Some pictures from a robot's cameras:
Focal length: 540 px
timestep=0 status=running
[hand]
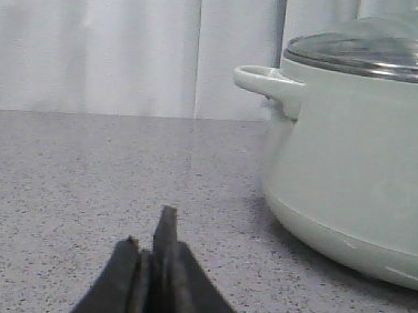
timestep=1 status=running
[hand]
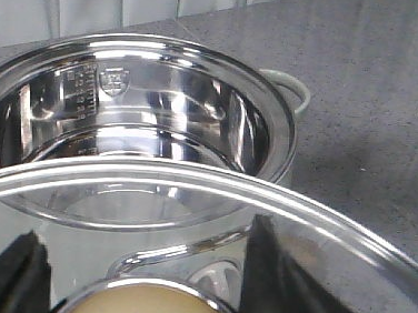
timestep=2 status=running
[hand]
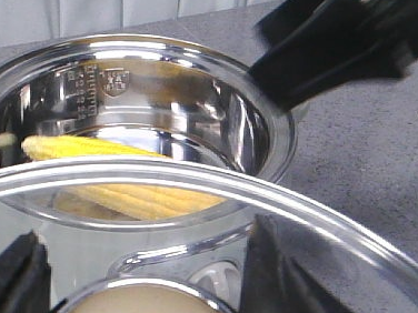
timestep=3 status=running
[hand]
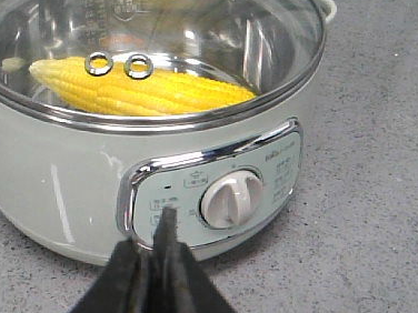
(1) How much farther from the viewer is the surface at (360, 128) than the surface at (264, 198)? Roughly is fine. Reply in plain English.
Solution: The gap is 7 inches.
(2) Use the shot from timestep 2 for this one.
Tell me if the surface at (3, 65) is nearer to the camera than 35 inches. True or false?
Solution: True
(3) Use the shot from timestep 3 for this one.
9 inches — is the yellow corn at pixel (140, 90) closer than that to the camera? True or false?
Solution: False
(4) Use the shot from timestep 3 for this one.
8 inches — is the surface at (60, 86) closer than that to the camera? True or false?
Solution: False
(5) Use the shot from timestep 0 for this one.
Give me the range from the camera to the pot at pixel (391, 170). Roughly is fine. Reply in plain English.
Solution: Close to 12 inches.
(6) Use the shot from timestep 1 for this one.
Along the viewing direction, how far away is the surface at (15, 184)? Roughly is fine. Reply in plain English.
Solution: 8 inches, roughly.
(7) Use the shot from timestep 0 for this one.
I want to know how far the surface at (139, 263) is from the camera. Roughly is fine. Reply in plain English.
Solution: Estimated at 5 inches.
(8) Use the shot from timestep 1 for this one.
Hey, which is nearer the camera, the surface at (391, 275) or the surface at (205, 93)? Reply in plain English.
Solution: That's the surface at (391, 275).
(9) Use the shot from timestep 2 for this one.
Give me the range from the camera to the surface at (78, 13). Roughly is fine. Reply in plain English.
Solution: 30 inches or so.
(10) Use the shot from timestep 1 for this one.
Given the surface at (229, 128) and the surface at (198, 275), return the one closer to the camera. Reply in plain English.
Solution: the surface at (198, 275)
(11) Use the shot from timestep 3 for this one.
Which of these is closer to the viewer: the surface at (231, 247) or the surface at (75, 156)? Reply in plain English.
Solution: That would be the surface at (75, 156).
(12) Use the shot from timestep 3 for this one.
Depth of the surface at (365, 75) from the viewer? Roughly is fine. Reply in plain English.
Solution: That's 23 inches.
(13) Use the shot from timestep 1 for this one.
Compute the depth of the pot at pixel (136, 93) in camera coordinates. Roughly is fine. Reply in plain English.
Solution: Maybe 19 inches.
